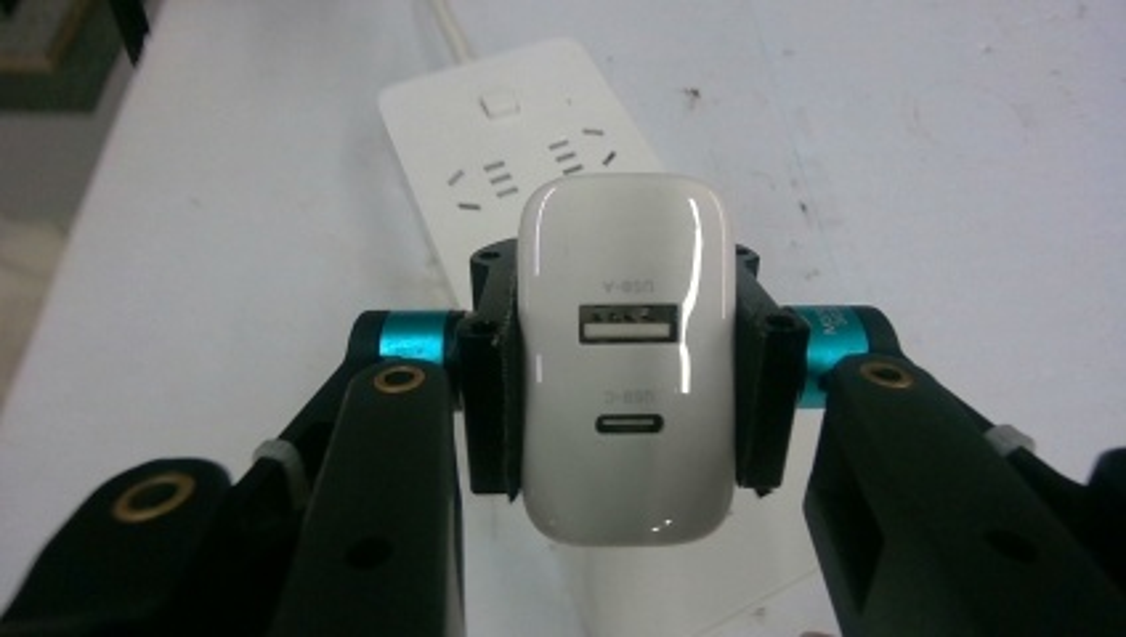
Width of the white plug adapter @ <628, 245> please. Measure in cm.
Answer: 3 cm
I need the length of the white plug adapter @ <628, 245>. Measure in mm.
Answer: 58 mm
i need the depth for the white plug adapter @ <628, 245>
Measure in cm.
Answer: 9 cm
